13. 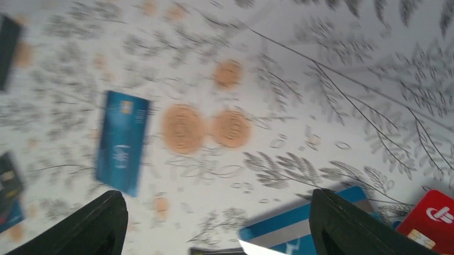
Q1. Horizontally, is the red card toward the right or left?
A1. right

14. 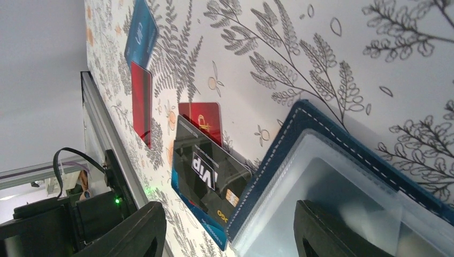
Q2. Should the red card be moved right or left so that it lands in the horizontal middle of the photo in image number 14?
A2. right

